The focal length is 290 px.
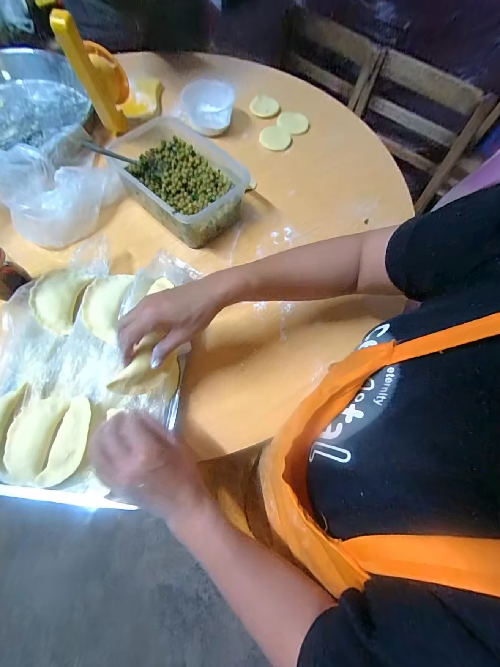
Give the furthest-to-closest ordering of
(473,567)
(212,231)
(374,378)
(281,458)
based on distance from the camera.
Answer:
(212,231)
(281,458)
(374,378)
(473,567)

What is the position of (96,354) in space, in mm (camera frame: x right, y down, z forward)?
(-227, 34, 421)

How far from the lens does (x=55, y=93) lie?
2.391 ft

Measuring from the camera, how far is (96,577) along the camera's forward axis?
1035mm

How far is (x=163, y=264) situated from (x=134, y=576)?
49.40 inches

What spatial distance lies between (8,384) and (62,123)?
61.0 cm

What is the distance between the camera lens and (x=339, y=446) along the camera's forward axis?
0.227 meters

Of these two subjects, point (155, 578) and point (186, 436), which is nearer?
point (186, 436)

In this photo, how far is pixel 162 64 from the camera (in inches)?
33.55

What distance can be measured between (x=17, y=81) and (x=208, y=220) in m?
0.624

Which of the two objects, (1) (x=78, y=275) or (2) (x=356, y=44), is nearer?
(1) (x=78, y=275)

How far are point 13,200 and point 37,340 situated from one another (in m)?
0.257

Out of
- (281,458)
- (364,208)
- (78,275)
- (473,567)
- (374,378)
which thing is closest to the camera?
(473,567)

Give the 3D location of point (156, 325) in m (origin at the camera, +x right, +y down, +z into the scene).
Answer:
(-0.106, -0.007, 0.330)

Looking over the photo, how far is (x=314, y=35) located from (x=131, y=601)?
6.251 ft

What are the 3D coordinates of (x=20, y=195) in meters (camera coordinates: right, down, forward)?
(-0.390, -0.231, 0.507)

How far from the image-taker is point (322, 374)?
45.4cm

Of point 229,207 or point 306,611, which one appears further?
point 229,207

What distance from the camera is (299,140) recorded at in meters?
0.710

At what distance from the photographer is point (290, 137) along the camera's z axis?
0.702 m

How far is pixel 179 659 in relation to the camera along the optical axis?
849 mm

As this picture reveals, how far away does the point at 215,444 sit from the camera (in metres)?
0.407

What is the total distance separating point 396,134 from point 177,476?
1.164 metres
